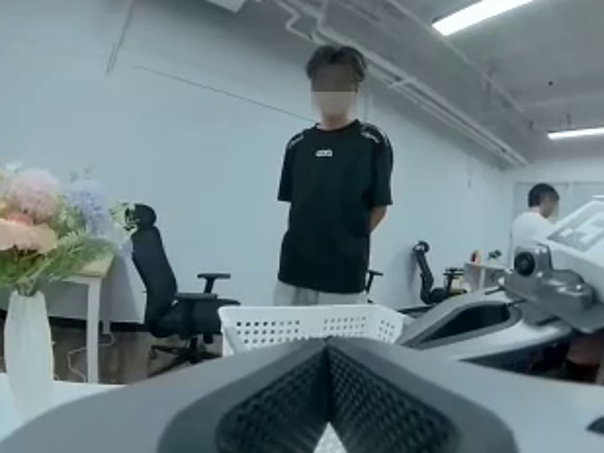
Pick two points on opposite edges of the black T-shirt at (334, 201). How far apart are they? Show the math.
True size ≈ 64.0 cm
Endpoints: (329, 292), (338, 130)
Size in pixels = √((338 − 329)² + (292 − 130)²) = 162 px
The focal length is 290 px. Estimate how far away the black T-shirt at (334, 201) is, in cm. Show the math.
Depth = focal length × true size ÷ size in pixels = 290 × 64.0 ÷ 162 = 114.6 cm
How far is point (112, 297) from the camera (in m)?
1.957
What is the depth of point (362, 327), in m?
0.604
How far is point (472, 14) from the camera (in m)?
1.959
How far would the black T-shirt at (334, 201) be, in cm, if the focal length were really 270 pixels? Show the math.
Depth = focal length × true size ÷ size in pixels = 270 × 64.0 ÷ 162 = 106.7 cm
